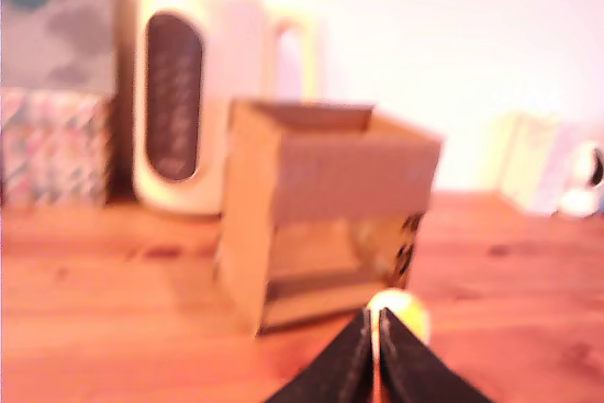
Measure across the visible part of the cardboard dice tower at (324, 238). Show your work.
Actual size ≈ 19.3 cm
Opposite edges: (317, 317), (338, 106)
Size in the image = √((338 − 317)² + (317 − 106)²) = 212 px
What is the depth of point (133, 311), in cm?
43.9
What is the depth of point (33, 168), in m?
0.554
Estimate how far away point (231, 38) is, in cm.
50.6
